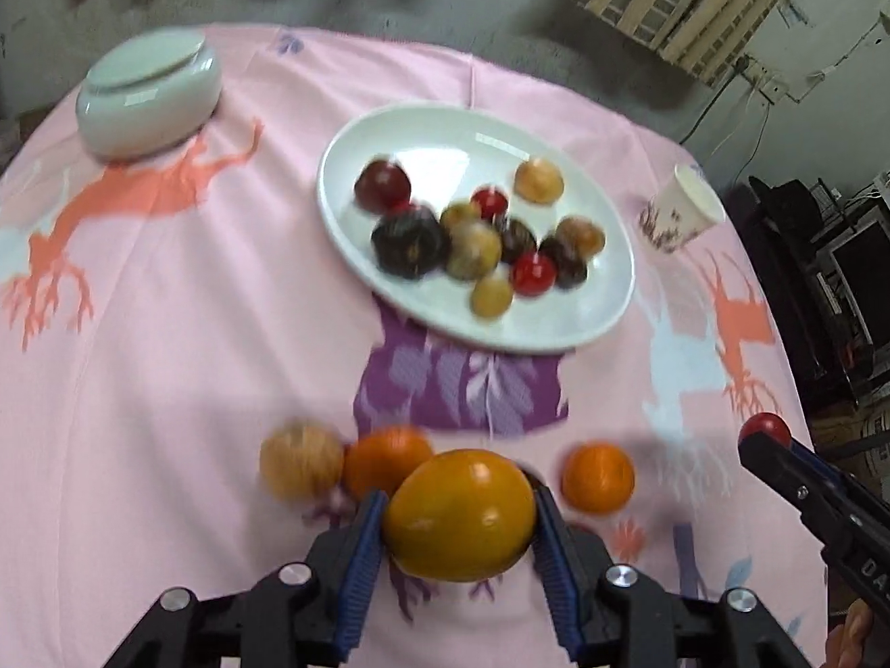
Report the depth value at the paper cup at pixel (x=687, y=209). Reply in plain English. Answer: The distance from the camera to the paper cup at pixel (x=687, y=209) is 31.7 centimeters.
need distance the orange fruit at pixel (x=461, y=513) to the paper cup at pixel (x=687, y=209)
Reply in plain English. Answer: The segment joining the orange fruit at pixel (x=461, y=513) and the paper cup at pixel (x=687, y=209) has a length of 36.6 centimeters.
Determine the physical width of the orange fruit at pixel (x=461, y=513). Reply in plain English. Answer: The width of the orange fruit at pixel (x=461, y=513) is 4.0 centimeters.
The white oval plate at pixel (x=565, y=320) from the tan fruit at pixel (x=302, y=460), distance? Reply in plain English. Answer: distance from the white oval plate at pixel (x=565, y=320) to the tan fruit at pixel (x=302, y=460) is roughly 20.4 centimeters
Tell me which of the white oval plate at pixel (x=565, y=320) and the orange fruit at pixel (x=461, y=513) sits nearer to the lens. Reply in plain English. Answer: Depth-wise, of the white oval plate at pixel (x=565, y=320) and the orange fruit at pixel (x=461, y=513), the nearer is the orange fruit.
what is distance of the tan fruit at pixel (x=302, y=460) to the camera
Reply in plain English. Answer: Along the camera's viewing axis, the tan fruit at pixel (x=302, y=460) is 17.4 centimeters out.
